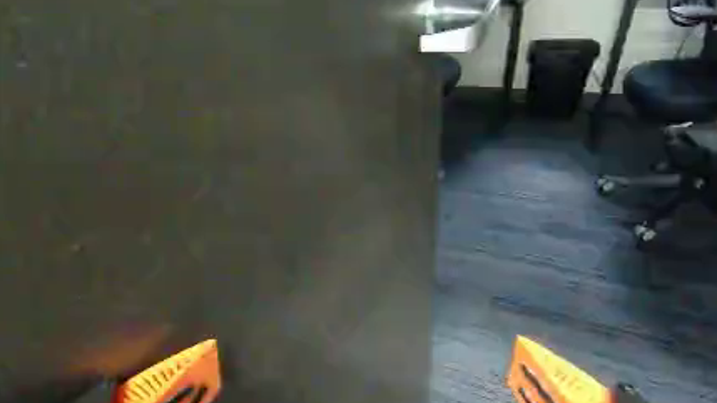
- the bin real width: 0.32 meters
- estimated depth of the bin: 2.24 meters
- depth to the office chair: 1.29 meters
